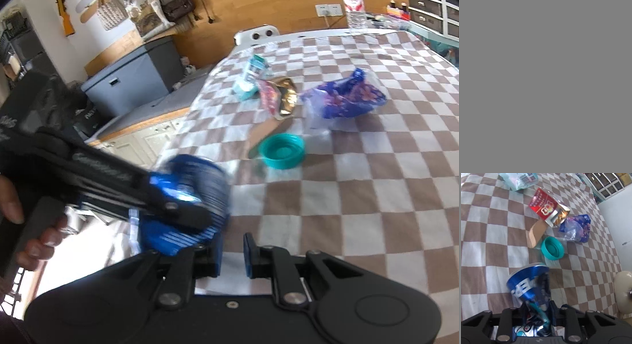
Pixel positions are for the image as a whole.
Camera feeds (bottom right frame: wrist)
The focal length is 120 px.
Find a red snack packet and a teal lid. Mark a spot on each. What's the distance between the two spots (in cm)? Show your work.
Red snack packet: pixel (547, 205), depth ≈ 22.1 cm
Teal lid: pixel (552, 248), depth ≈ 24.1 cm
Offset across the image ≈ 9.0 cm
Depth offset = 24.1 − 22.1 = 2.0 cm
Straight-line distance = √(offset across the image² + depth offset²) = √(9.0² + 2.0²) = 9.2 cm
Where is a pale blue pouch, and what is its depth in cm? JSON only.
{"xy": [520, 178], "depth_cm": 21.5}
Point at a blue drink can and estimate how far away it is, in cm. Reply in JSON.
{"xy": [529, 285], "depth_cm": 11.6}
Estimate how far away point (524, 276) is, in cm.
11.8
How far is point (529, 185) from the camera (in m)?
0.229
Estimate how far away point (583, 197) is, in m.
0.482
